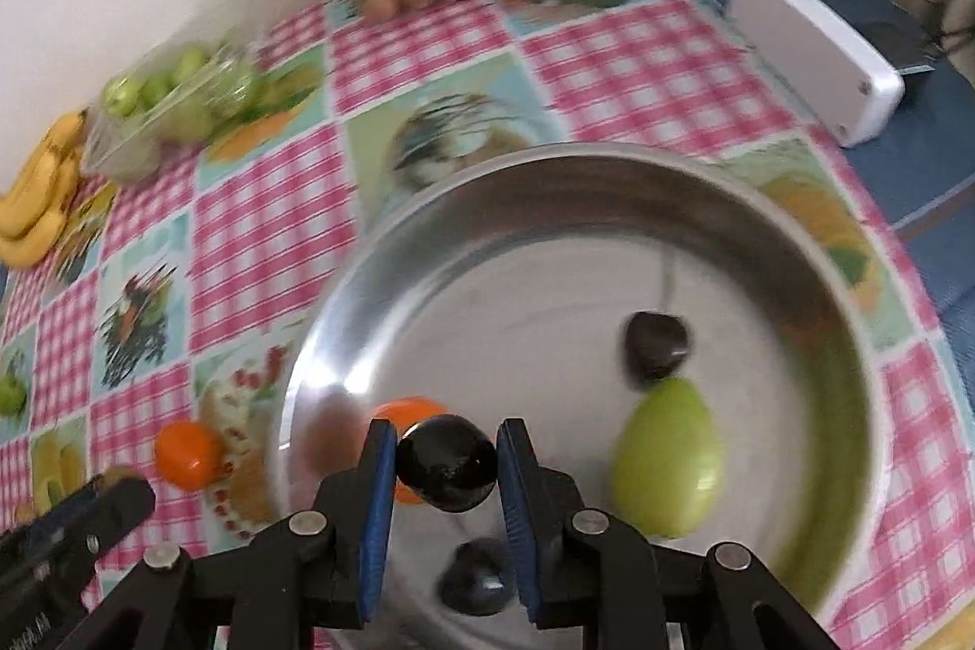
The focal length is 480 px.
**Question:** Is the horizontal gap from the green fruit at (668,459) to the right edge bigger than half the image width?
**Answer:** No

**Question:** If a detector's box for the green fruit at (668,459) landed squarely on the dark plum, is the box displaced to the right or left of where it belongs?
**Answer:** Left

